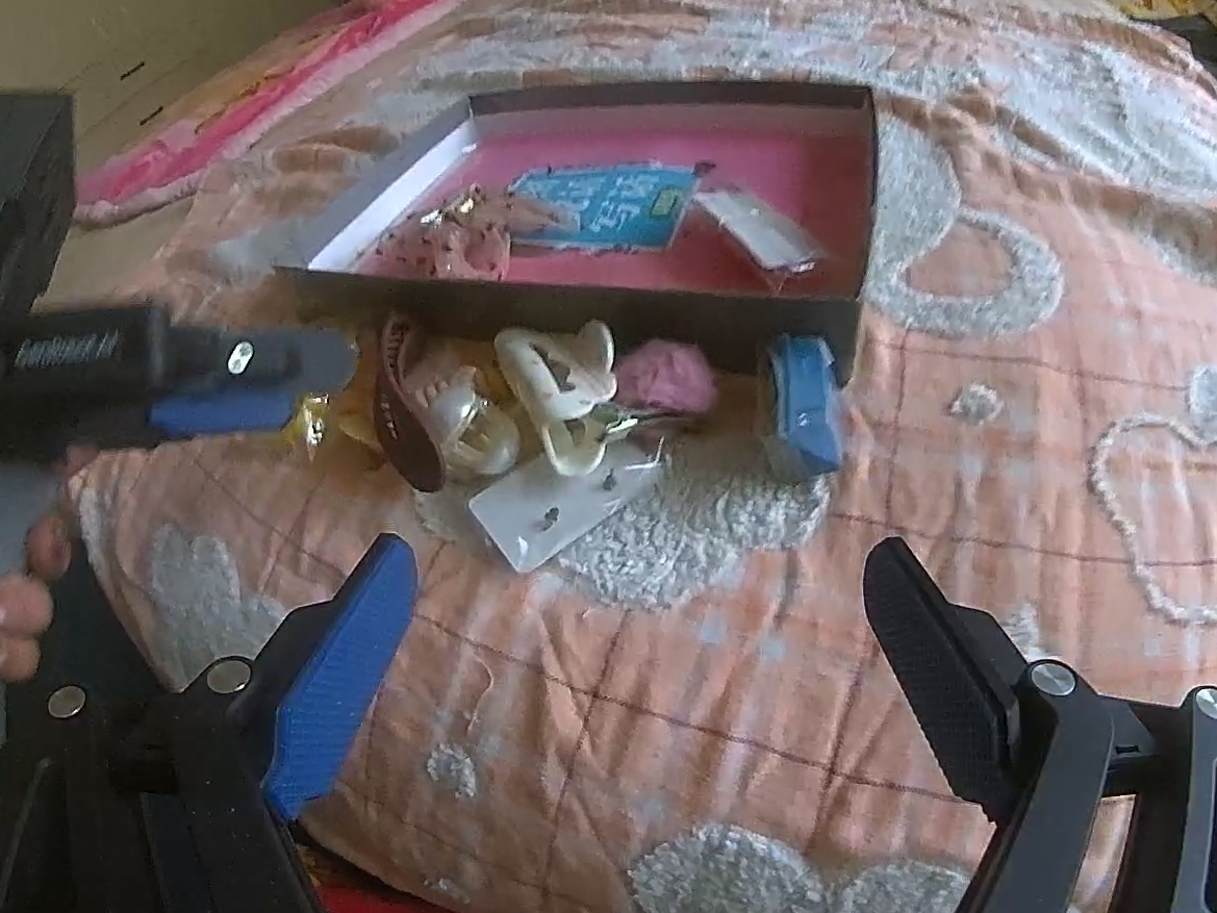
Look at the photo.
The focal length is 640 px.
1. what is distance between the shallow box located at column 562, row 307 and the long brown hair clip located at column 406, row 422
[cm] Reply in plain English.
That's roughly 7.7 cm.
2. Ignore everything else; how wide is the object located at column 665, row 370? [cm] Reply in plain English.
The object located at column 665, row 370: about 3.7 cm.
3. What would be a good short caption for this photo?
Hair accessories beside an open box on a blanket
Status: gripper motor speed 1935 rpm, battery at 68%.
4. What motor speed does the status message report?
The gripper motor speed is reported as 1935 rpm.
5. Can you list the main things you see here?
Open box, hair clips, blue packet, white card, pink bundle, blanket, grippers
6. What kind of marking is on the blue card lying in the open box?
White lettering
